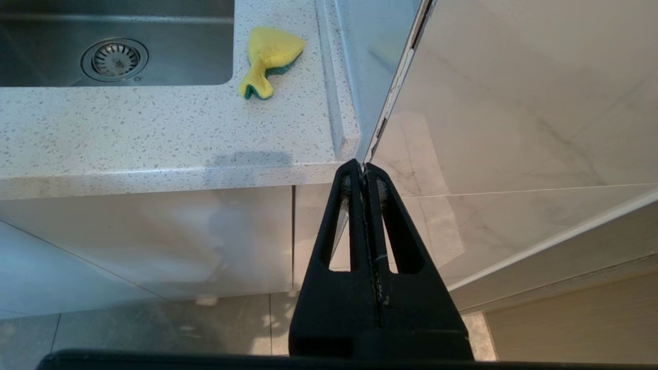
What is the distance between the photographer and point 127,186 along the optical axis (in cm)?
29.1

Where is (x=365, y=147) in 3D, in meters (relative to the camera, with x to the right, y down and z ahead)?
(0.026, -0.032, 0.262)

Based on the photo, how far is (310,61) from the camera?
14.17 inches

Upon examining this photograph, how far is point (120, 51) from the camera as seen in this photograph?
66.8cm

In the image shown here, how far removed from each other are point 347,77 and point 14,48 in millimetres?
721

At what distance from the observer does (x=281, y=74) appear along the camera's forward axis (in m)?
0.347

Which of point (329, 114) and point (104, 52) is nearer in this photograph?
point (329, 114)

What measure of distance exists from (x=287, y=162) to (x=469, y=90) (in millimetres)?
165

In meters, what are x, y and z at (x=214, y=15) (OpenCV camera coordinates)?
(-0.250, -0.367, 0.695)

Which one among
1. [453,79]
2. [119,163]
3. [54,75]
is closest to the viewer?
[453,79]

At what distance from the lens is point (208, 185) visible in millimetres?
304

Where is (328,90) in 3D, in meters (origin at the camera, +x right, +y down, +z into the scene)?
(-0.003, -0.097, 0.328)

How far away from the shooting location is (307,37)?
1.234 feet

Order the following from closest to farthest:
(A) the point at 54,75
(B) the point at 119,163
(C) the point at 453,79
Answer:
(C) the point at 453,79 → (B) the point at 119,163 → (A) the point at 54,75

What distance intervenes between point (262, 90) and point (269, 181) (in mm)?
88

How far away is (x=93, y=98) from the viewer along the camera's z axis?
309 mm

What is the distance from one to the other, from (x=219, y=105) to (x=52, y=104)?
5.91 inches

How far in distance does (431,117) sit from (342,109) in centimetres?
9.1

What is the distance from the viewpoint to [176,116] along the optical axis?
0.310 metres

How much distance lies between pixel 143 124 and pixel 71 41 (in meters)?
0.565

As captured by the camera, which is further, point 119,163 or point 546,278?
point 546,278

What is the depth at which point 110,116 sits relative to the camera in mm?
302

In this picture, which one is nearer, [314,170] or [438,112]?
[438,112]
